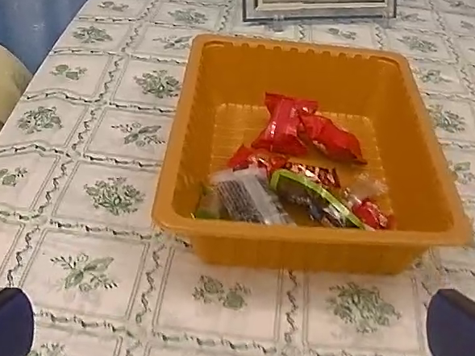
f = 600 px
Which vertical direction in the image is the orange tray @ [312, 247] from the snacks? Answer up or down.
Down
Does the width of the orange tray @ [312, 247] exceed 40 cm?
No
